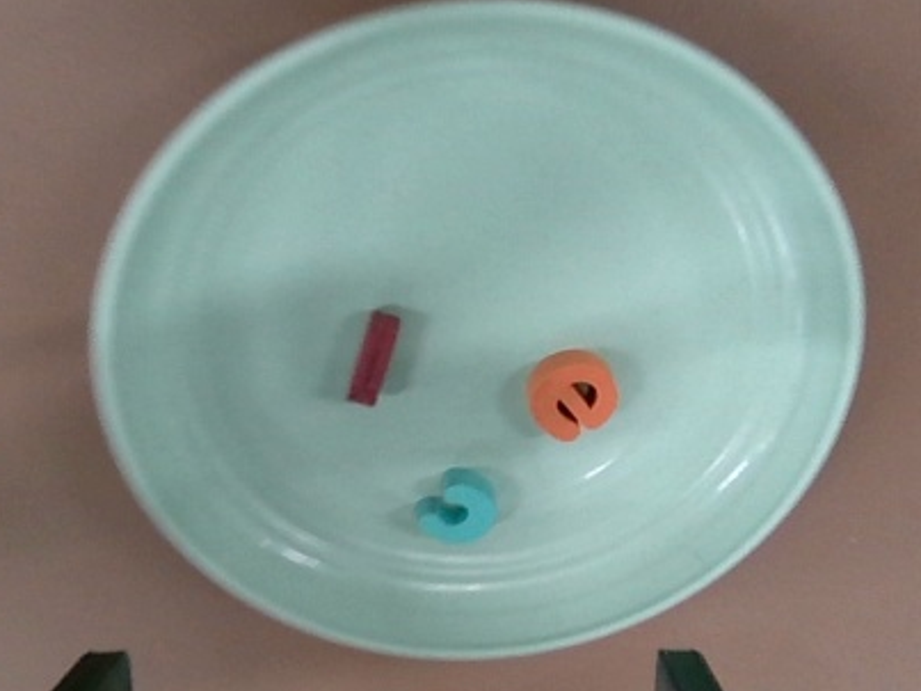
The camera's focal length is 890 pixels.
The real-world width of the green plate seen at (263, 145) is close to 19.4cm.
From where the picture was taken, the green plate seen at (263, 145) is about 21.1cm away.
